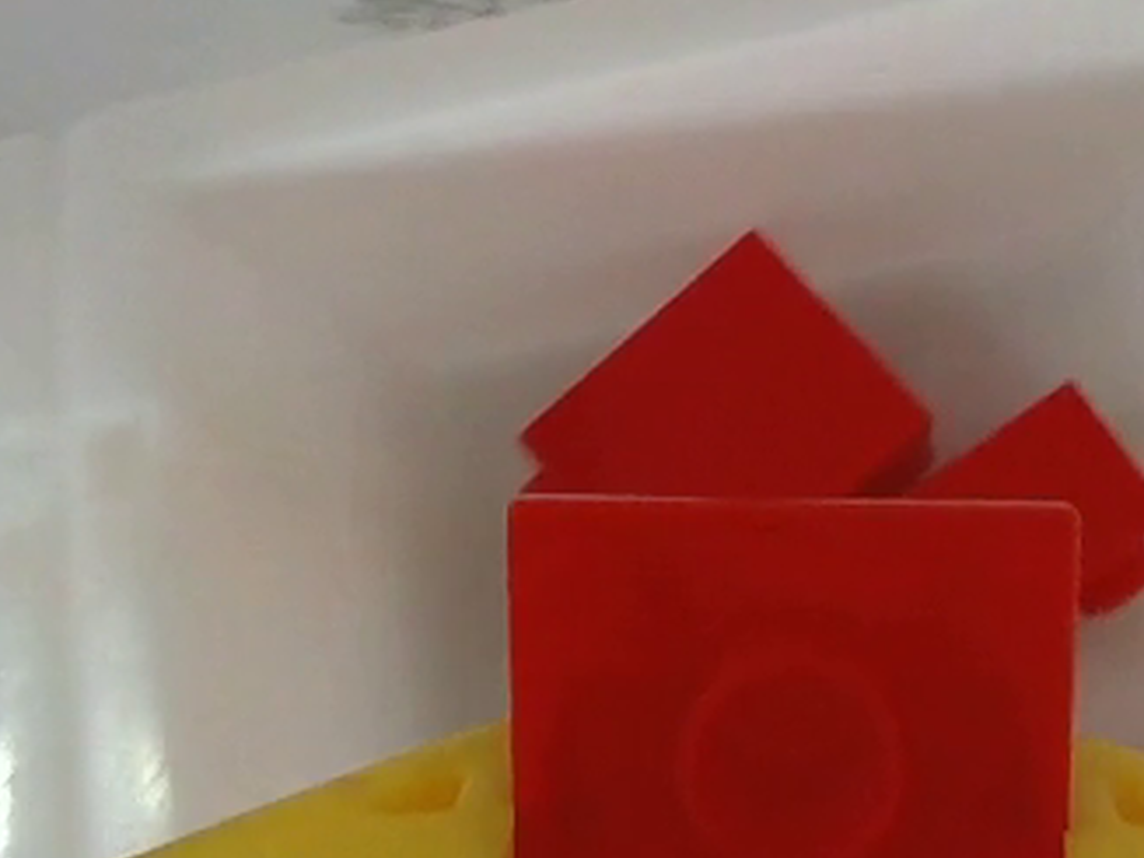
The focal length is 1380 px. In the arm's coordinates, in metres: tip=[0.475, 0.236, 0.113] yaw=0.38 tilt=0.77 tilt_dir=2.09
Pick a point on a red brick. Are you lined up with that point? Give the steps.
Red brick: at (788, 796)
Where the gripper would land, going straight down: (788, 813)
Offset right in the image ≈ 0.003 m
Offset up in the image ≈ 0.002 m
Image right, in the arm's axes = (cos(yaw), sin(yaw)) = (cos(0.38), sin(0.38)) = (0.929, 0.371)
Image up, in the arm's axes = (-sin(yaw), cos(yaw)) = (-0.371, 0.929)
Move = offset right × image right + offset up × image up = 0.003 × (0.929, 0.371) + 0.002 × (-0.371, 0.929) = (0.002, 0.003) m
Target = tip + move = (0.475, 0.236) + (0.002, 0.003) = (0.477, 0.239) m
Distance to move = √(0.002² + 0.003²) = 0.004 m
Lined up (within 0.02 m)? 0.004 < 0.02, so yes
